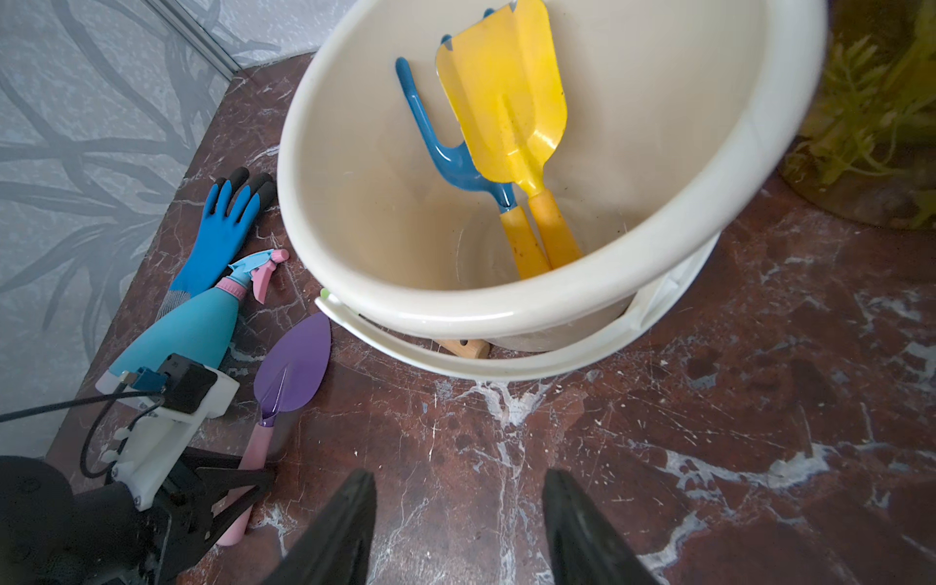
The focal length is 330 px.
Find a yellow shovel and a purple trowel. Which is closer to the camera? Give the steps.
Yellow shovel: at (495, 64), depth: about 19.8 cm
Purple trowel: at (290, 372), depth: about 33.1 cm
Compare the depths: 19.8 < 33.1
Closer: yellow shovel
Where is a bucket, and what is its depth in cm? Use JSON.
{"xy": [388, 218], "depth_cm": 22.6}
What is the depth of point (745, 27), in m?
0.117
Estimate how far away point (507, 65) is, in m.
0.200
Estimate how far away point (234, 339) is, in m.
0.409
